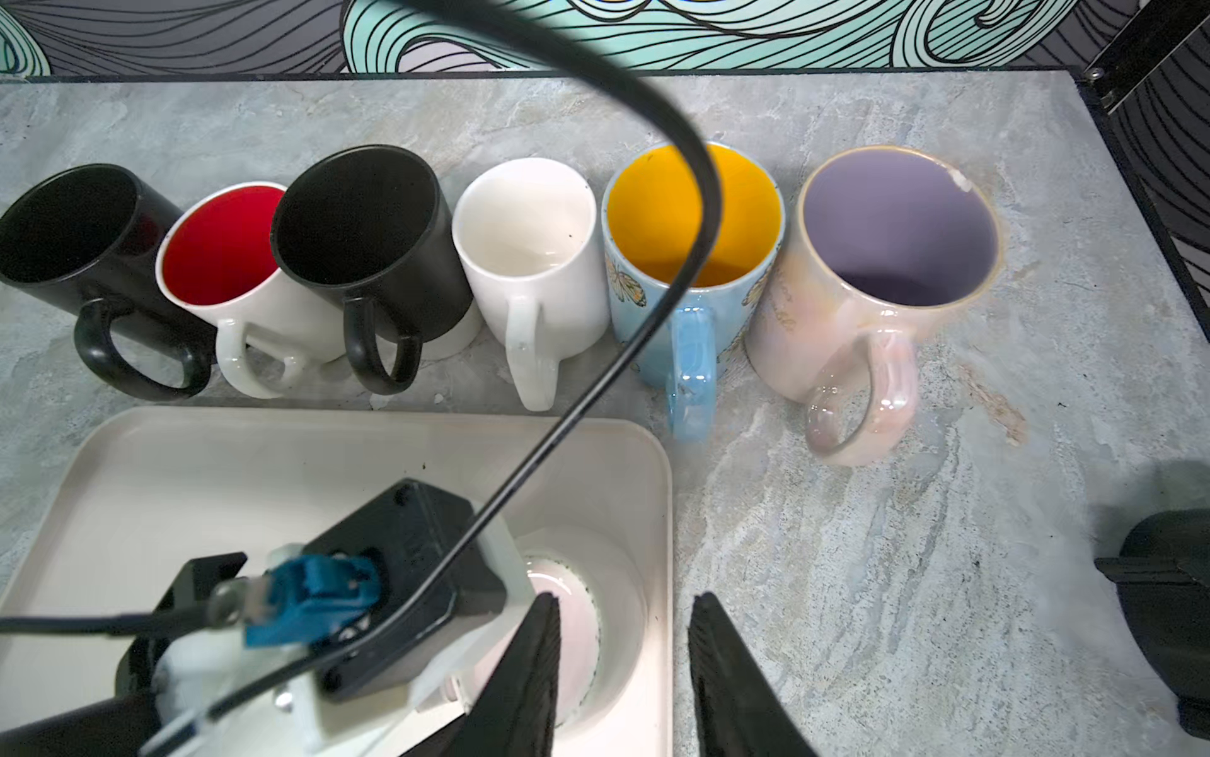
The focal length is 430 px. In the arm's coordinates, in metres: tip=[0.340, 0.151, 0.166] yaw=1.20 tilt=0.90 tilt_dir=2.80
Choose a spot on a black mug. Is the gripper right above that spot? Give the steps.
Black mug: pixel (359, 238)
Spot straight below the gripper: (629, 594)
Offset right in the picture ≈ -0.165 m
Offset up in the picture ≈ 0.190 m
Picture right, in the arm's axes = (cos(yaw), sin(yaw)) = (cos(1.20), sin(1.20)) = (0.362, 0.932)
Picture up, in the arm's axes = (-sin(yaw), cos(yaw)) = (-0.932, 0.362)
Move = offset right × picture right + offset up × picture up = -0.165 × (0.362, 0.932) + 0.190 × (-0.932, 0.362) = (-0.237, -0.085) m
Goal = tip + move = (0.340, 0.151) + (-0.237, -0.085) = (0.103, 0.066) m
Length of the move = √((-0.237)² + (-0.085)²) = 0.252 m
Lined up (within 0.02 m)? 0.252 ≥ 0.02, so no
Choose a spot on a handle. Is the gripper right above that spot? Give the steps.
Handle: pixel (888, 348)
Spot straight below the gripper: (629, 594)
Offset right in the picture ≈ 0.112 m
Offset up in the picture ≈ 0.089 m
Picture right, in the arm's axes = (cos(yaw), sin(yaw)) = (cos(1.20), sin(1.20)) = (0.362, 0.932)
Picture up, in the arm's axes = (-sin(yaw), cos(yaw)) = (-0.932, 0.362)
Move = offset right × picture right + offset up × picture up = 0.112 × (0.362, 0.932) + 0.089 × (-0.932, 0.362) = (-0.042, 0.137) m
Goal = tip + move = (0.340, 0.151) + (-0.042, 0.137) = (0.298, 0.288) m
Length of the move = √((-0.042)² + 0.137²) = 0.143 m
Lined up (within 0.02 m)? 0.143 ≥ 0.02, so no
